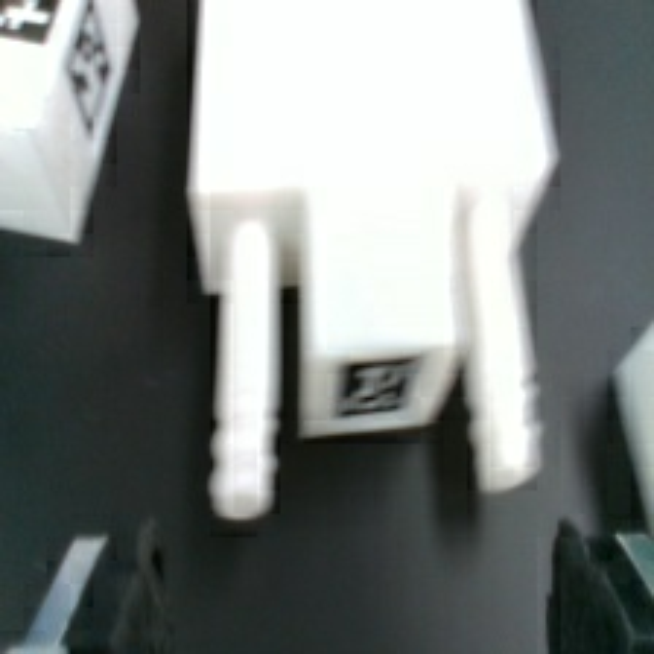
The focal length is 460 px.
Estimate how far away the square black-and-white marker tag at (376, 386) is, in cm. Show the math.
Physical size ≈ 1.9 cm
Edge pixels: (340, 391), (409, 383)
Apparent size = sqrt((409 - 340)^2 + (391 - 383)^2) = 69 px
Distance from the camera = focal length * physical size / apparent size = 460 * 1.9 / 69 = 12.7 cm
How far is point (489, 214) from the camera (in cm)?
13.6
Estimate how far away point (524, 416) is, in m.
0.122
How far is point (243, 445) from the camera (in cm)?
11.7
